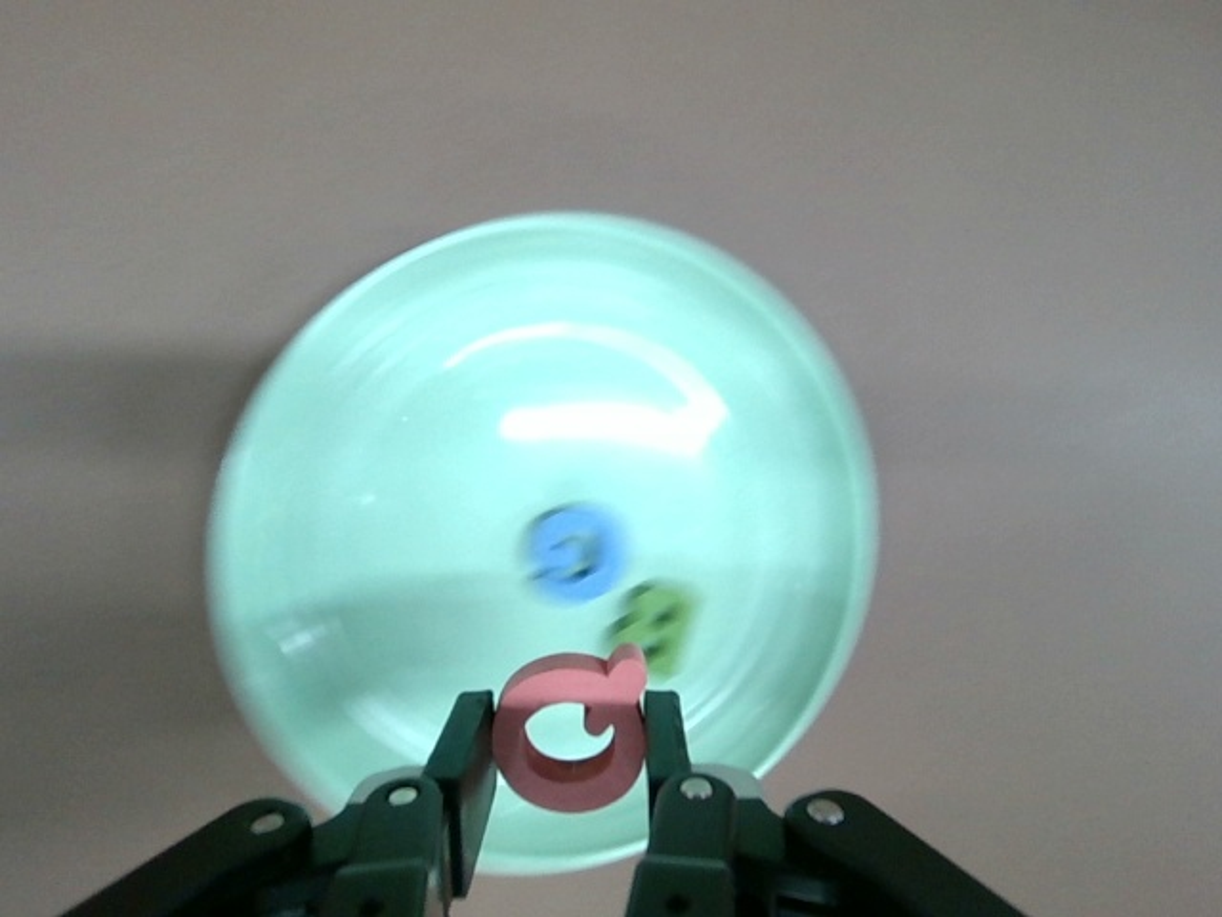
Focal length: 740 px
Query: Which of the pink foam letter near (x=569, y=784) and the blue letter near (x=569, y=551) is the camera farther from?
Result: My answer is the blue letter.
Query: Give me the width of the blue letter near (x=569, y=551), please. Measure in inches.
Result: About 1.3 in.
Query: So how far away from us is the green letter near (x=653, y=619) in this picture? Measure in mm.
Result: Estimated at 245 mm.
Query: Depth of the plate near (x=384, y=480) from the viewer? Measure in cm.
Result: About 21.9 cm.
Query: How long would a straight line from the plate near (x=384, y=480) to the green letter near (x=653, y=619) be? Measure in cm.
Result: Close to 9.7 cm.
